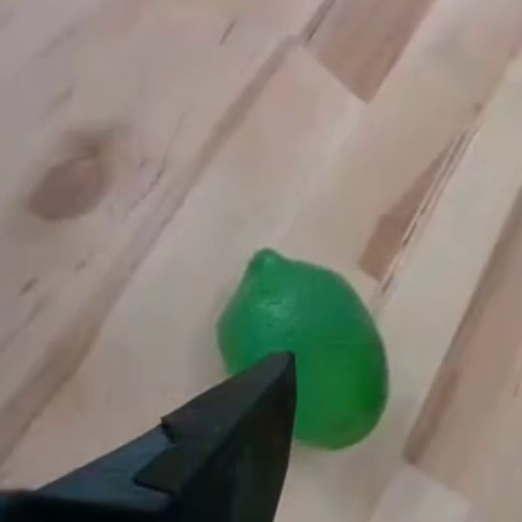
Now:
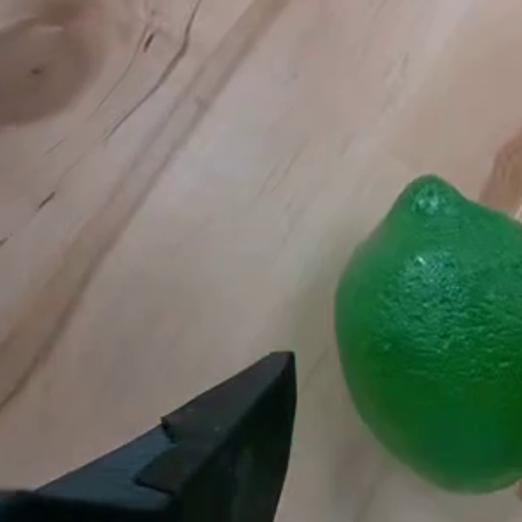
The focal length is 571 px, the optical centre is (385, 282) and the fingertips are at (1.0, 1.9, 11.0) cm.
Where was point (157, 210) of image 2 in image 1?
[150, 267]
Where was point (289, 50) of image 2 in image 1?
[234, 162]
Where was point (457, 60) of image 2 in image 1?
[347, 160]
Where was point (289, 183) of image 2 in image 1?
[233, 246]
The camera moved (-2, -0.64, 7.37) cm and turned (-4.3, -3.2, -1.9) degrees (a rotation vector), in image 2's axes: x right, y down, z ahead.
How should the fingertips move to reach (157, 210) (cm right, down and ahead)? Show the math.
In image 1: (150, 267)
Lens distortion: small
With the camera's turn undone = (150, 267) rotated by (4.3, 3.2, 1.9) degrees = (187, 218)
Parallax in x = 187 - 157 = 30 px
Pixels from centre = 187 - 385 = -198 px
Depth = (focal length * move right - pixels from centre * move ahead) / parallax = (571 * (-2) - (-198) * 7.37) / 30 = (-1142 - (-1459.26)) / 30 = 317.26 / 30 = 10.6 cm
Right of the camera = (x - centre x) * depth / focal length = (157 - 385) * 10.6 / 571 = -4.2 cm
Down from the camera = (y - centre y) * depth / focal length = (210 - 282) * 10.6 / 571 = -1.3 cm
From the fingertips = (right, down, depth) - fingertips = (-4.2, -1.3, 10.6) - (1.0, 1.9, 11.0) = (-5.2, -3.2, -0.4) cm
If I closed now, would that point be between the fingertips? no
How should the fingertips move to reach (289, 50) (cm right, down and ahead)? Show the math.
In image 1: (234, 162)
Lens distortion: small
With the camera's turn undone = (234, 162) rotated by (4.3, 3.2, 1.9) degrees = (270, 114)
Parallax in y = 114 - 50 = 64 px
Pixels from centre = 114 - 282 = -168 px
Depth = (focal length * move down - pixels from centre * move ahead) / parallax = (571 * (-0.64) - (-168) * 7.37) / 64 = (-365.44 - (-1238.16)) / 64 = 872.72 / 64 = 13.6 cm
Right of the camera = (x - centre x) * depth / focal length = (289 - 385) * 13.6 / 571 = -2.3 cm
Down from the camera = (y - centre y) * depth / focal length = (50 - 282) * 13.6 / 571 = -5.5 cm
From the fingertips = (right, down, depth) - fingertips = (-2.3, -5.5, 13.6) - (1.0, 1.9, 11.0) = (-3.3, -7.4, 2.6) cm
If I closed now, would that point be between the fingertips? no
